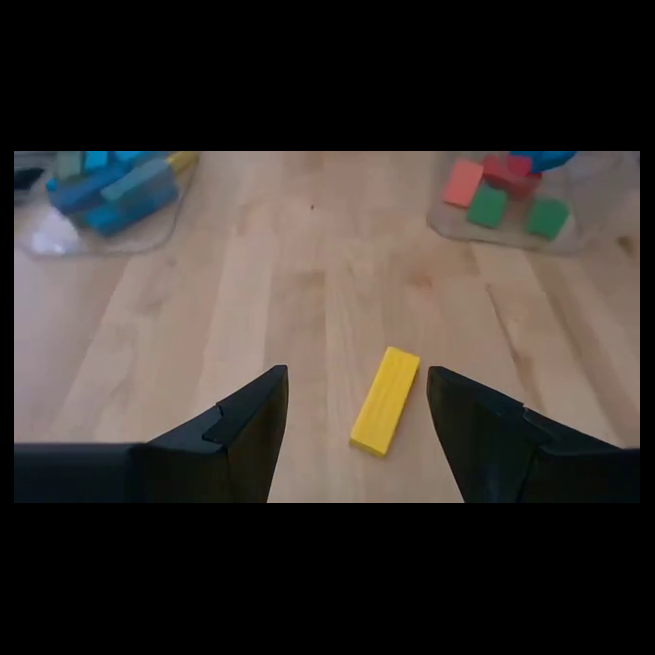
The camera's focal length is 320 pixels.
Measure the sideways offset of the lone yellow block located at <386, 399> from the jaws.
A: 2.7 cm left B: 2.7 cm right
B
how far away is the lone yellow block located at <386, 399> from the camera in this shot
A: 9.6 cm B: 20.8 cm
B
